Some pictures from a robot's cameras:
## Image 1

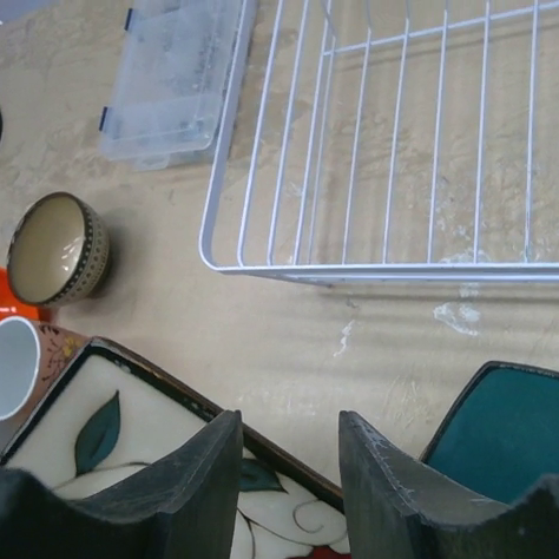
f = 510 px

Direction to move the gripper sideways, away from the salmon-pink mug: right.
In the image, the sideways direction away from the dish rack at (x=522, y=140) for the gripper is left.
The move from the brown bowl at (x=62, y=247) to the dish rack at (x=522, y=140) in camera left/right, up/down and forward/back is 0.374 m right, 0.063 m up and 0.120 m back.
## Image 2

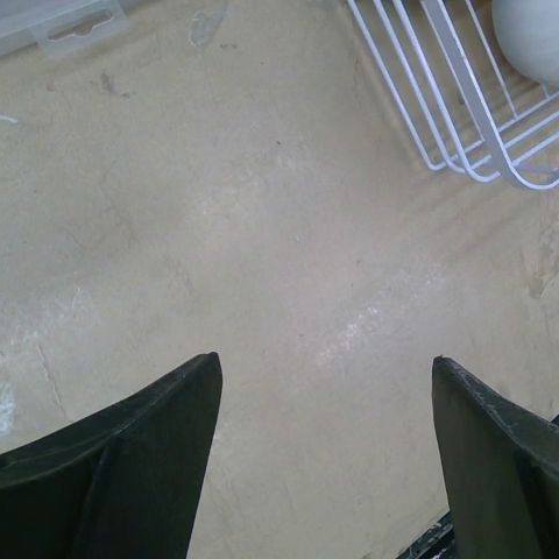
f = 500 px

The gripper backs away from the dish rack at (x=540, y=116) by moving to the left.
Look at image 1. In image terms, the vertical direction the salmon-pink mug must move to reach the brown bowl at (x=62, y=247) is up.
